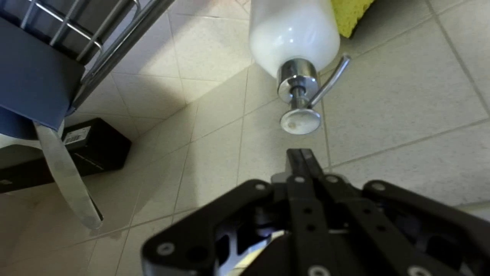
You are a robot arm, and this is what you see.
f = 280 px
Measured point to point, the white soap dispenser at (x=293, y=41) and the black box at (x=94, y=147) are 45 cm apart.
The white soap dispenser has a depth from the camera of 21 cm.
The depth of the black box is 52 cm.
